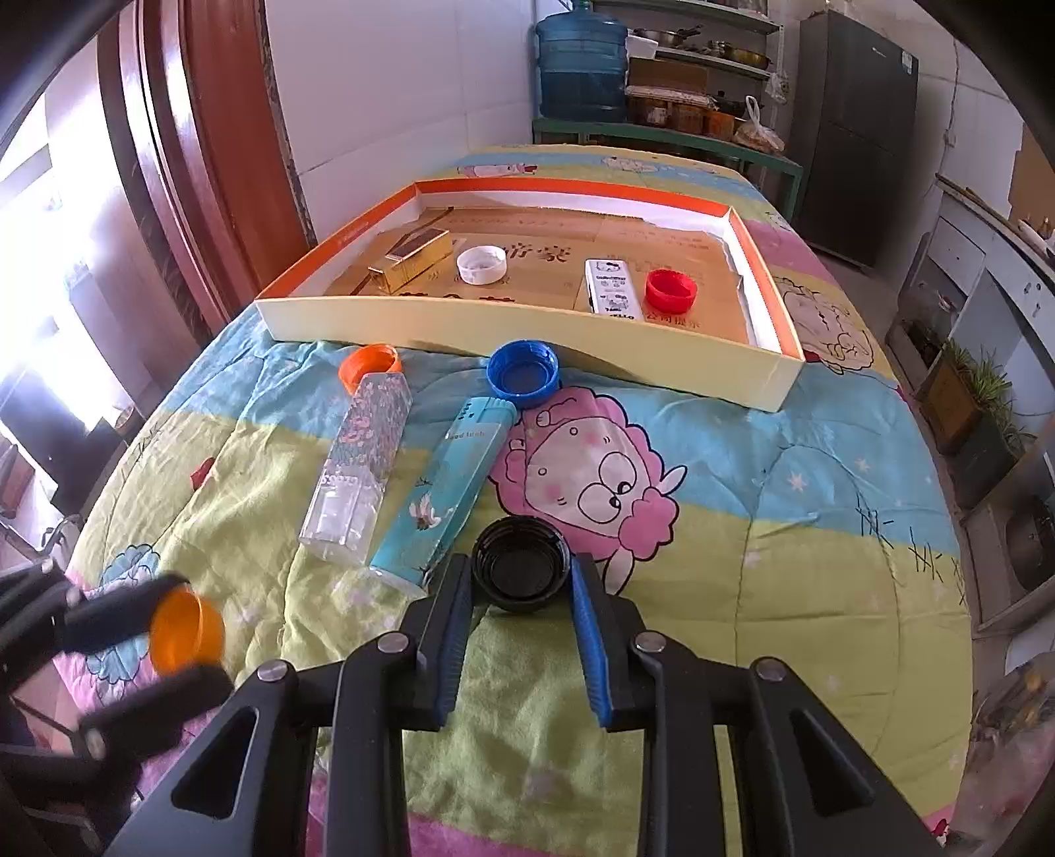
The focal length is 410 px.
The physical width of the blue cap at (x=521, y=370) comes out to 1.2 inches.
